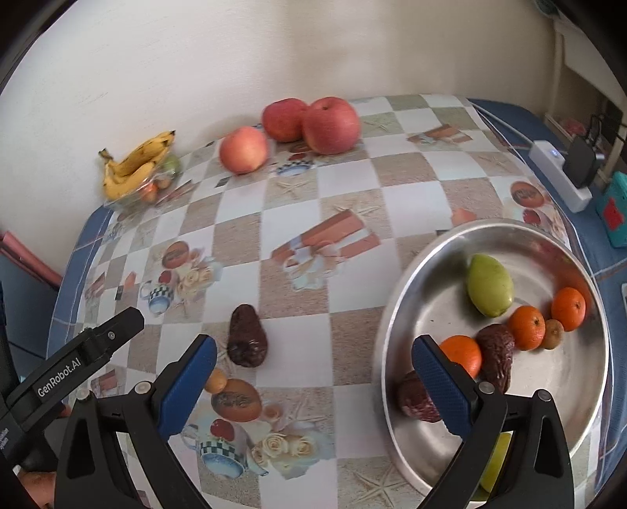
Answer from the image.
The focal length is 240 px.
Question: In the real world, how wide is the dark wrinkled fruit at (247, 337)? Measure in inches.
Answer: About 1.2 in

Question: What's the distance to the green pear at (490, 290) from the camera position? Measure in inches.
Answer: About 5.6 in

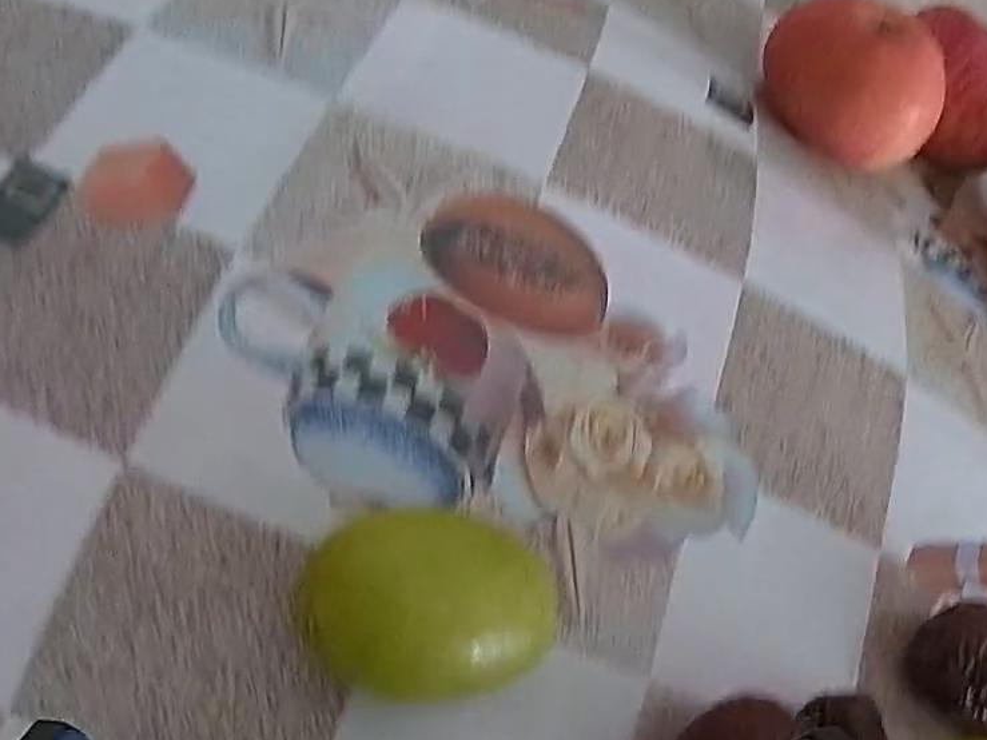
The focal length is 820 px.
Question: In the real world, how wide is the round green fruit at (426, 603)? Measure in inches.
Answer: About 2.0 in

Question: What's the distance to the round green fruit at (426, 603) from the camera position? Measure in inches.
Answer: About 5.8 in

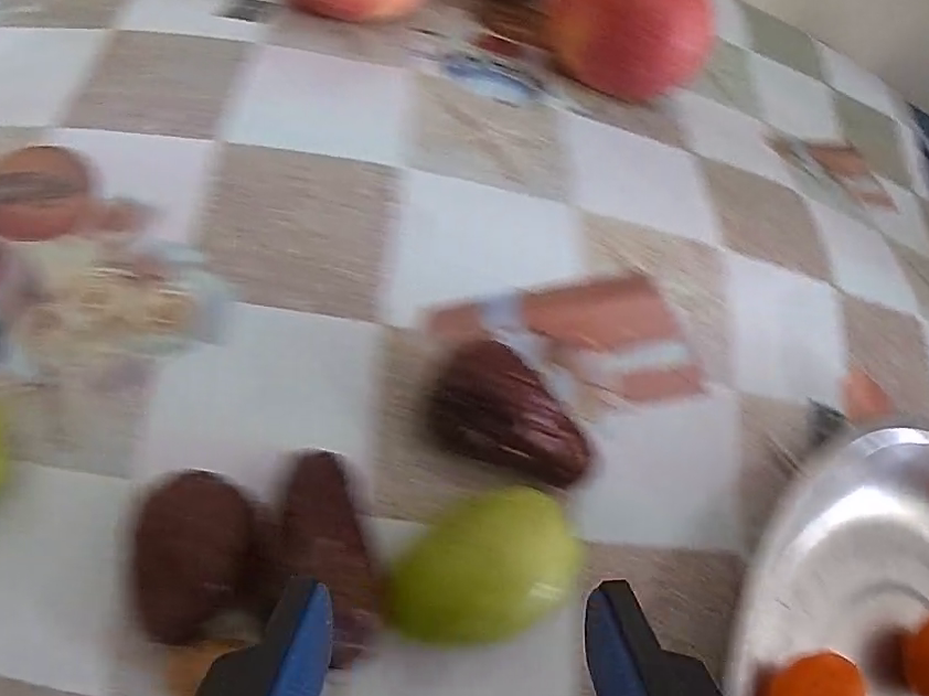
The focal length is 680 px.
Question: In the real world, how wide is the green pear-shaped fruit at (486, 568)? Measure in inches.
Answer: About 1.5 in

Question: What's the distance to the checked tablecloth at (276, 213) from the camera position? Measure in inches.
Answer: About 8.5 in

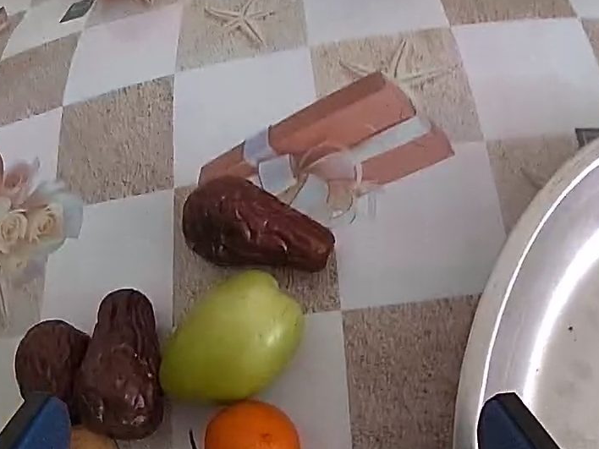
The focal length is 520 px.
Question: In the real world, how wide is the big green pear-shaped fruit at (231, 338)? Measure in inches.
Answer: About 1.4 in

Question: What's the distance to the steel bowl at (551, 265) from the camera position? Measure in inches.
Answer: About 6.3 in

